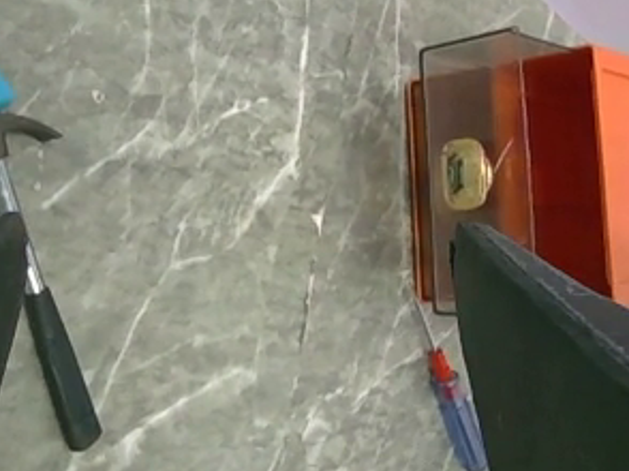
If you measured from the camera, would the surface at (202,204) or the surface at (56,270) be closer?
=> surface at (56,270)
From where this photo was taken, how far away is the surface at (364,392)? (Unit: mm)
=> 575
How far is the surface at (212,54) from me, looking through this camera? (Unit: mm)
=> 487
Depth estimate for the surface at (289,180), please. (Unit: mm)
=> 530
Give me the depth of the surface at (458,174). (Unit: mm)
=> 474
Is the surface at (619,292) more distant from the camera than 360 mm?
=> yes
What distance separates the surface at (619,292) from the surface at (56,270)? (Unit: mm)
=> 333
